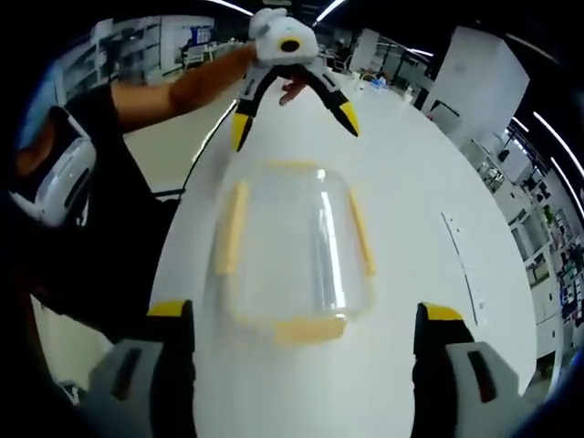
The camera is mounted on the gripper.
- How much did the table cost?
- Can't tell from the photo
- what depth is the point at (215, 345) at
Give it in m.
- 0.180 metres
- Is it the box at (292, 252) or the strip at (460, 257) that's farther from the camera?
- The strip
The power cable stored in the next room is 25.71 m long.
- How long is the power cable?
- The power cable is 25.71 m long.
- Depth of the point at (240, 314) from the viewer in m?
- 0.210 metres
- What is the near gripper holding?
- Nothing, its jaws are open
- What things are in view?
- Clear container, grippers, white table, person, shelves, ceiling lights
